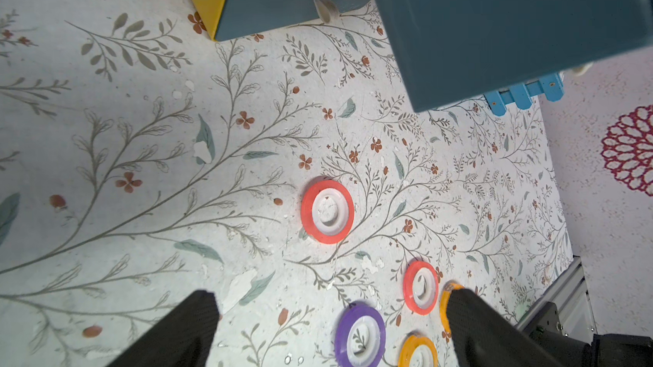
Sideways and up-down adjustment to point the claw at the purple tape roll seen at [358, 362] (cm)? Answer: Right by 2 cm, then down by 18 cm
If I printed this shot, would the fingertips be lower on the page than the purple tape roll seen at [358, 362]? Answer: No
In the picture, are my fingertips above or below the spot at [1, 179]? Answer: Below
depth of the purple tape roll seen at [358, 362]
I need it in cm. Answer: 24 cm
